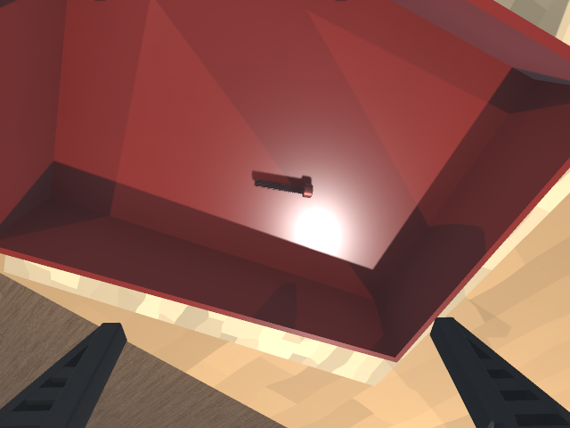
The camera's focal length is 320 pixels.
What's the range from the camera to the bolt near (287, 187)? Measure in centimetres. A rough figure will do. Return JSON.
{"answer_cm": 21}
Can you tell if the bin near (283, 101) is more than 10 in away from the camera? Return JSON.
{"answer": false}
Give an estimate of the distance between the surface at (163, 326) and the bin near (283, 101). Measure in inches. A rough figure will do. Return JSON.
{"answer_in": 9}
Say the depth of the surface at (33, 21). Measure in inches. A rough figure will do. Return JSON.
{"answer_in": 6}
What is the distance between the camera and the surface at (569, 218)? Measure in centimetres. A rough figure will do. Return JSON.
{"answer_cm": 24}
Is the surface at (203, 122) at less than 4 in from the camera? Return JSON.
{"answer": false}
